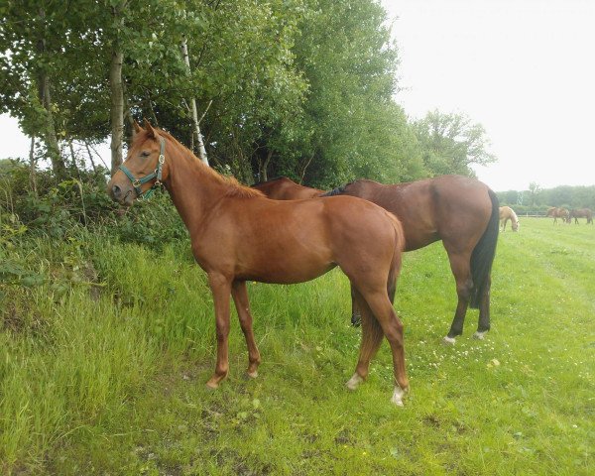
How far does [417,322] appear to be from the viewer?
5.72m

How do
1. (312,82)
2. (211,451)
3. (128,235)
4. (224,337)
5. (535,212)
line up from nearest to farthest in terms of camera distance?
(211,451) → (224,337) → (128,235) → (312,82) → (535,212)

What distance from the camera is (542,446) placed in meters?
2.96

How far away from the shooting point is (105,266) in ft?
15.8

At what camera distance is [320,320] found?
5211mm

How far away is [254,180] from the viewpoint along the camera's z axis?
13.8 metres

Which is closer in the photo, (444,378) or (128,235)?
(444,378)

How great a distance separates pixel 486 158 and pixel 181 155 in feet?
177

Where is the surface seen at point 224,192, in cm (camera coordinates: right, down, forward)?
(-76, -47, 387)

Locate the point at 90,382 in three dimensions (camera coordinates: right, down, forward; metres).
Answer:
(-1.70, 1.19, 3.06)

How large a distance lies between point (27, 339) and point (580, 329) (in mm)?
6981

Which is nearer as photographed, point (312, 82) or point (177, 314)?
point (177, 314)

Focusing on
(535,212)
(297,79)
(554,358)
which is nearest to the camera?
(554,358)

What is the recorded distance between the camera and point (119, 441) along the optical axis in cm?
289

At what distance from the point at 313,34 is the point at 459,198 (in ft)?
32.0

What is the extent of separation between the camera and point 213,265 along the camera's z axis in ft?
11.8

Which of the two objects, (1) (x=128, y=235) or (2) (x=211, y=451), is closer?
(2) (x=211, y=451)

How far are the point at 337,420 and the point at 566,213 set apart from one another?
157ft

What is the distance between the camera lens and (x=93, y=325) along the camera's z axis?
11.9 ft

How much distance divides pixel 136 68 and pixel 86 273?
4.03 metres

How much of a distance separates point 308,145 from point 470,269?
872 cm

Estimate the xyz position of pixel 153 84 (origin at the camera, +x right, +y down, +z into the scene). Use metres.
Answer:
(-3.03, -3.22, 7.80)

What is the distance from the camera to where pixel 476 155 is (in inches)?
1965
